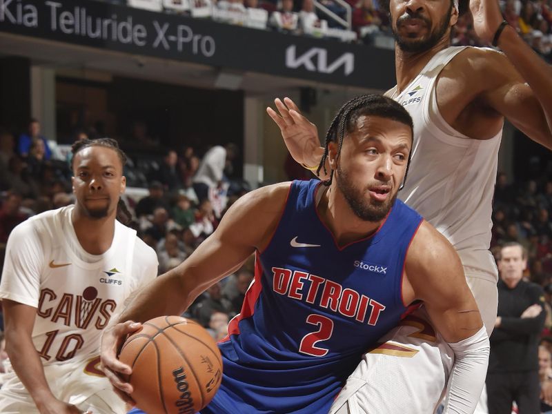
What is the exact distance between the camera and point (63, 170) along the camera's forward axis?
11.4 metres

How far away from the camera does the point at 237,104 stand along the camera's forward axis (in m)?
17.2

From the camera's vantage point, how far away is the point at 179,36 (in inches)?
503

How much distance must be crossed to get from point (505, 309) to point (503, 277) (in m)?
0.26

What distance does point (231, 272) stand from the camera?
9.76 ft

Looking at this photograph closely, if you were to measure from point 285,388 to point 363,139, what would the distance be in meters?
0.85

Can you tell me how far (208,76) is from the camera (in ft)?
48.8

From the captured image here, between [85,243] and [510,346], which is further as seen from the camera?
[510,346]

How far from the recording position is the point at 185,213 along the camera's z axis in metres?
11.4

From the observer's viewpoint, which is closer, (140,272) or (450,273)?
(450,273)

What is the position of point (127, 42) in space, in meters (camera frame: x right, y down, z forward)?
(-2.16, -2.39, 12.28)

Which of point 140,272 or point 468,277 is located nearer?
point 468,277

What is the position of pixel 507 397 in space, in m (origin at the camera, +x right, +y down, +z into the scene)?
(1.83, 1.51, 6.70)

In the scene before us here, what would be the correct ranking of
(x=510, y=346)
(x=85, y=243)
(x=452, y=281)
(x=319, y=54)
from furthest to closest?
(x=319, y=54) > (x=510, y=346) > (x=85, y=243) > (x=452, y=281)

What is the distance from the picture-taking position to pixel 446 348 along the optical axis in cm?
280

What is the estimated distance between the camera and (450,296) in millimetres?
2637

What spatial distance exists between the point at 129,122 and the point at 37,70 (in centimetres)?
240

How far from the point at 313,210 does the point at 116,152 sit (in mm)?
1770

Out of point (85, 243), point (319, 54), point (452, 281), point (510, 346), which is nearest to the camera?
point (452, 281)

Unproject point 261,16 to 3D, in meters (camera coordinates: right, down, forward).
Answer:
(-0.23, -3.10, 13.75)

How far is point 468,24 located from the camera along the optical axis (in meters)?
16.6

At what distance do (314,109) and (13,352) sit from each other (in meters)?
14.0

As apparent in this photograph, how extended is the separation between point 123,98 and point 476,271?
14028 mm
